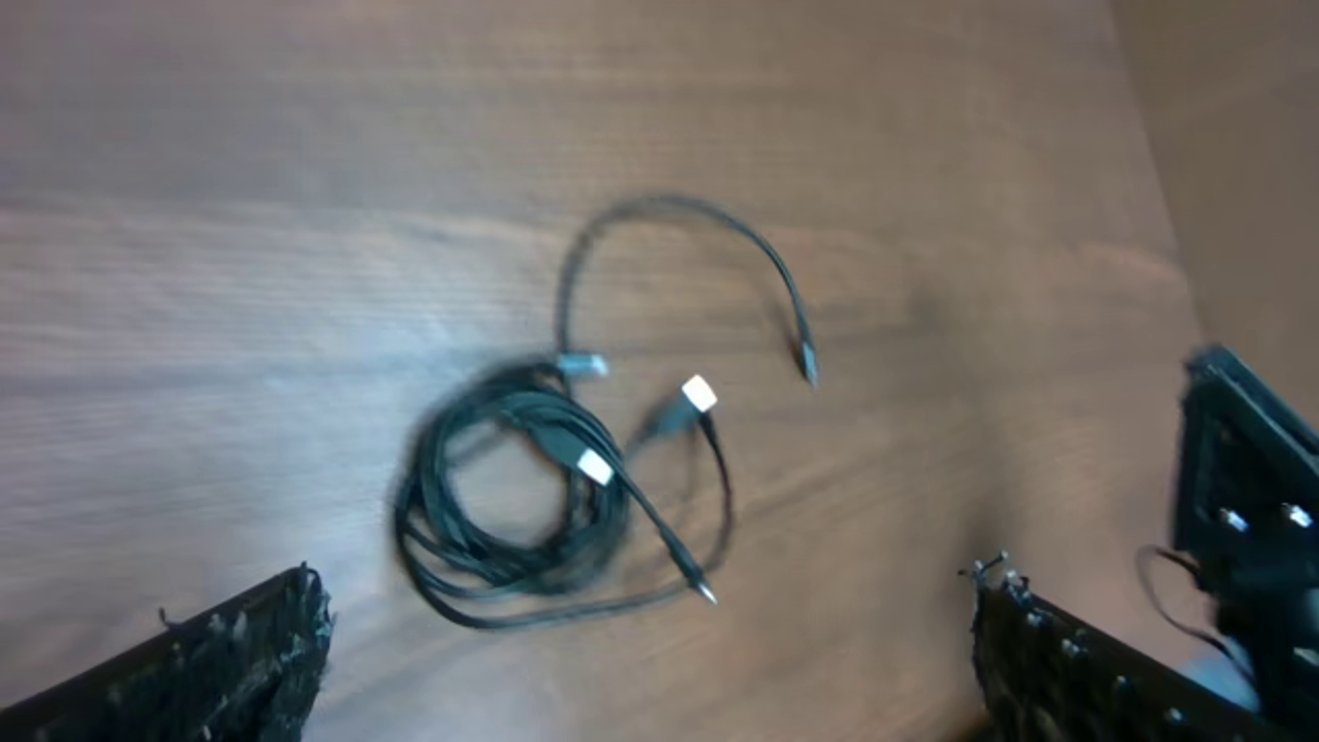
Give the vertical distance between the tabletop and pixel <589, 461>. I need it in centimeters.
It's 1.9 centimetres up.

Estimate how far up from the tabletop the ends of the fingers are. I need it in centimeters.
I'd estimate 24.5 centimetres.

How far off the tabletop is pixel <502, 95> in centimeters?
It's 0.0 centimetres up.

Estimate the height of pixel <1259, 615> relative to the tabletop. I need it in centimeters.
It's 18.7 centimetres up.

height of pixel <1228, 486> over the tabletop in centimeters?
It's 20.3 centimetres up.

